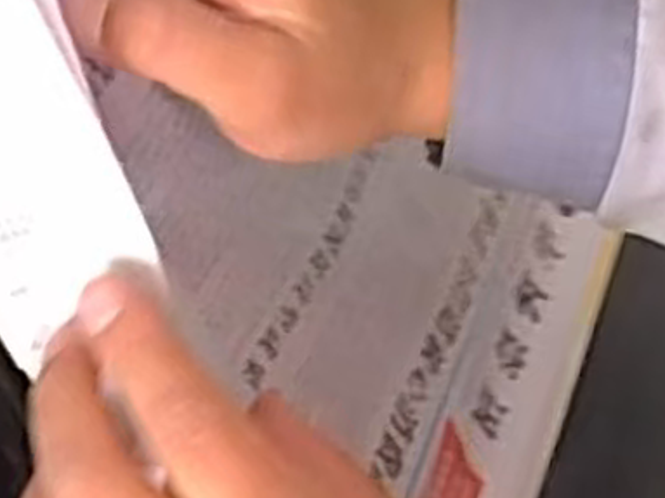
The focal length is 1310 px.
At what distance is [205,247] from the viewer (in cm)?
40.7

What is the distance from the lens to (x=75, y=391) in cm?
32.3

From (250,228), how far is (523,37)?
0.11 m

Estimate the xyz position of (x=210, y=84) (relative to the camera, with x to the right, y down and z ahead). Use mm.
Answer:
(-31, -42, 336)

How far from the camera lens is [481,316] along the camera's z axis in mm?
571

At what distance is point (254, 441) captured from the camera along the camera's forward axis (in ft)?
1.04

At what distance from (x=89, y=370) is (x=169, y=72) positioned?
3.05 inches

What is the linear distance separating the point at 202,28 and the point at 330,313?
0.16 meters

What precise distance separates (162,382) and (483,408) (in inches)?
10.90

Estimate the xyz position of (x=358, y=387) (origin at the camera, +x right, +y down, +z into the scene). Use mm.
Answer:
(10, 50, 480)

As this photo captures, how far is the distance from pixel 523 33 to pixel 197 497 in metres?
0.16

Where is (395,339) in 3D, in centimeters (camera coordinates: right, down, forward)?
(2.4, 3.4, 50.3)

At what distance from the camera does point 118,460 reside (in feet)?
1.03

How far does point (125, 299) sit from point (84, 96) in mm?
52

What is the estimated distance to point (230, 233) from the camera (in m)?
0.42

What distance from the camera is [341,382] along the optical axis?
470mm

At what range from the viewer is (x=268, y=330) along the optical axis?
43.6 cm

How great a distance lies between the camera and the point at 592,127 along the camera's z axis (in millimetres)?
380
